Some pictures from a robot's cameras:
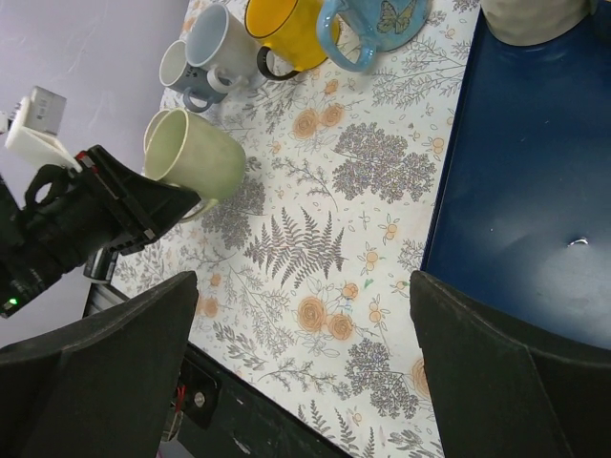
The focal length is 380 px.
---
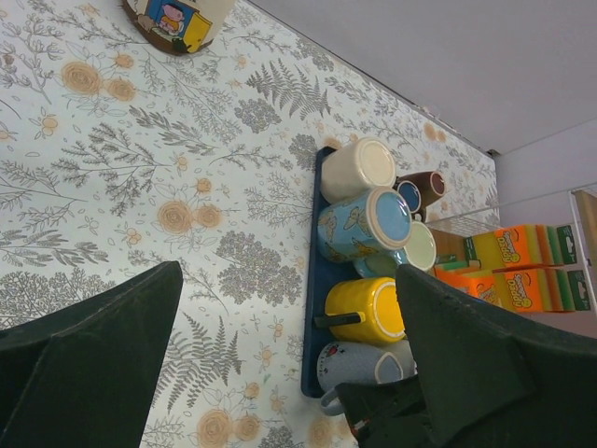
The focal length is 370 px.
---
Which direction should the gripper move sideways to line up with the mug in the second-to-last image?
left
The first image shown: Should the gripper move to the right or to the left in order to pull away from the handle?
left
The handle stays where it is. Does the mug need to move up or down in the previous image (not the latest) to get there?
up
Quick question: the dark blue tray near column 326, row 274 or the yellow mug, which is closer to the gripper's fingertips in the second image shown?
the yellow mug
